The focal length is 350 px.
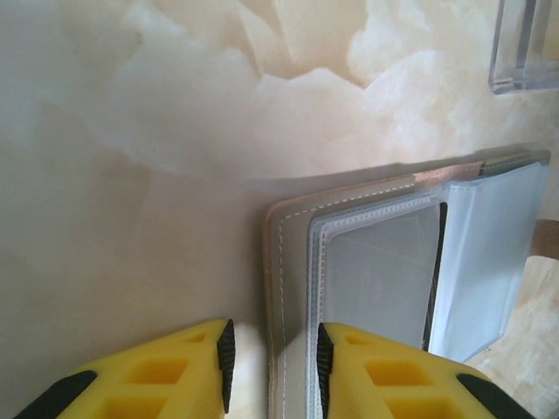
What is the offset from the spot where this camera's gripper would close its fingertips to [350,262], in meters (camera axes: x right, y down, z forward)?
(0.022, -0.019, 0.008)

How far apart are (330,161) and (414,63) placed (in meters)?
0.04

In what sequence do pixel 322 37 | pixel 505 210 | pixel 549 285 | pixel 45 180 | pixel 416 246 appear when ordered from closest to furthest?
1. pixel 45 180
2. pixel 322 37
3. pixel 416 246
4. pixel 505 210
5. pixel 549 285

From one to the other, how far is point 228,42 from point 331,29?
0.03 meters

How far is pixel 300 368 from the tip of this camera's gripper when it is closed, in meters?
0.02

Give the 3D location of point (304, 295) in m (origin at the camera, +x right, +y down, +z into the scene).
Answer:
(0.008, 0.023, 0.094)

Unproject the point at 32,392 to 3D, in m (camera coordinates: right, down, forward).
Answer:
(-0.051, 0.038, 0.071)

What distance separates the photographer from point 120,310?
77 mm

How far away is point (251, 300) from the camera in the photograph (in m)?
0.10

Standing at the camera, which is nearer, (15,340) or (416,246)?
(15,340)

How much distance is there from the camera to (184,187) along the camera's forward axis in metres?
0.08

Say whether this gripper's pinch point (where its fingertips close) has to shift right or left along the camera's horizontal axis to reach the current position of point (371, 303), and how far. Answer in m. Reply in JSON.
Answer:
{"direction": "right", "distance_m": 0.031}

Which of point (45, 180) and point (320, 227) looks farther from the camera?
point (320, 227)

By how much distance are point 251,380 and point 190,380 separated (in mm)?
48

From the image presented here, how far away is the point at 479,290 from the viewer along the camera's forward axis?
15.2 cm

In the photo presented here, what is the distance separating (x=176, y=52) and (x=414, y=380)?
8.2 cm

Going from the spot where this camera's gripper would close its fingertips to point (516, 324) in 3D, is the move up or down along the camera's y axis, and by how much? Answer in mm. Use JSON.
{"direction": "down", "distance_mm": 37}

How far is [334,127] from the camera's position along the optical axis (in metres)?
0.10

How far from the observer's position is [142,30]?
6.5 cm

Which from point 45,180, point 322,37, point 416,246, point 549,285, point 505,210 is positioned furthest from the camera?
point 549,285

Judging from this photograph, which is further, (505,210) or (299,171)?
(505,210)

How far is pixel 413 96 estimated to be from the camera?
110 mm

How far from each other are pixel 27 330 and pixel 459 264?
14.0cm

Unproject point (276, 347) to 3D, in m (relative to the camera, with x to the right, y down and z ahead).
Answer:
(0.001, 0.038, 0.096)

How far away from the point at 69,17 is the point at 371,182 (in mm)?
85

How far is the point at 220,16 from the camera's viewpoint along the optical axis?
0.236 ft

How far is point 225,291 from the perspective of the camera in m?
0.09
